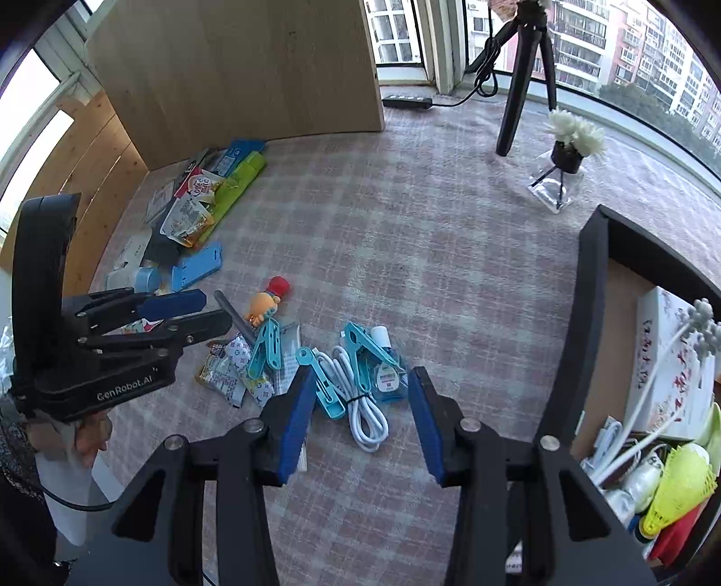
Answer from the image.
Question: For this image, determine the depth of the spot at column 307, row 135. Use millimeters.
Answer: Approximately 325mm.

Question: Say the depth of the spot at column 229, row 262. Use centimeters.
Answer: The depth is 27.6cm.

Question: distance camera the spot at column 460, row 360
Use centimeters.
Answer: 19.2cm or so.

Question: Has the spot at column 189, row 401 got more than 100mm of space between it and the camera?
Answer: yes

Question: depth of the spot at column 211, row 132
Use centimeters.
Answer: It's 34.2cm away.

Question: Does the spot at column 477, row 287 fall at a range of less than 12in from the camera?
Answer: yes

